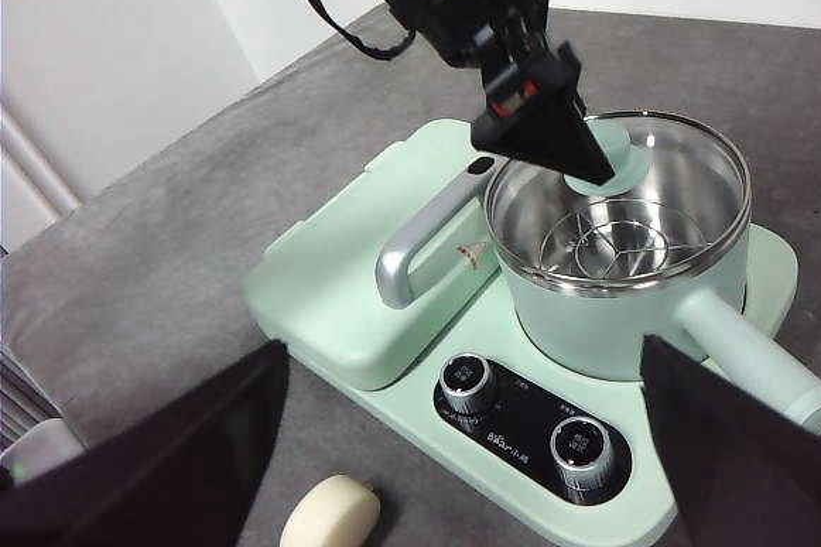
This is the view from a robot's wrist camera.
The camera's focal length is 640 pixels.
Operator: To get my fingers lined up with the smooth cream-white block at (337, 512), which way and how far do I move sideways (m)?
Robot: left: 0.077 m
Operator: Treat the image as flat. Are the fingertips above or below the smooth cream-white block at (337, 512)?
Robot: above
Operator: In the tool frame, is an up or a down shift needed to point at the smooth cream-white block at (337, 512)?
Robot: down
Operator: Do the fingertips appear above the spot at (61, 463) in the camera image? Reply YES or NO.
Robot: YES
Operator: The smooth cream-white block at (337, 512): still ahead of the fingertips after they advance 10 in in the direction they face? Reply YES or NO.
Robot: NO
